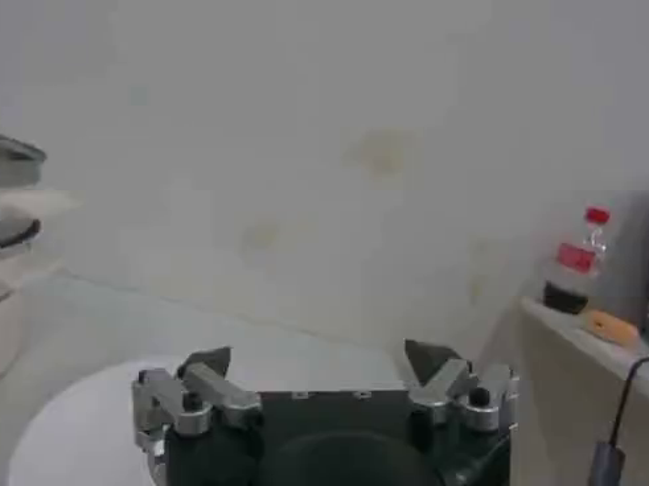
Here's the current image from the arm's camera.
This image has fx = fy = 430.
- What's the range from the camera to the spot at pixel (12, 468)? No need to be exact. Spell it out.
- Two hundred eighty-four millimetres.
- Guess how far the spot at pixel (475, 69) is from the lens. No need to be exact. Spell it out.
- Six hundred forty-two millimetres.
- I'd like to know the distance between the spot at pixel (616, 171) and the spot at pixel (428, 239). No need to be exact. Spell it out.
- Three hundred nine millimetres.
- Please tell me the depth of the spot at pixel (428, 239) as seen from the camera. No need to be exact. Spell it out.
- Six hundred ninety-five millimetres.
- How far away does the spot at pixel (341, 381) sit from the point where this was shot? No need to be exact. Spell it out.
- Five hundred ninety-two millimetres.
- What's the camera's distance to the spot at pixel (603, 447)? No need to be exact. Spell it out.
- Four hundred seventy-one millimetres.
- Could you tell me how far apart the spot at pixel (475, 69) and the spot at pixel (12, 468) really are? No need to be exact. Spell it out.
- Six hundred ninety-nine millimetres.
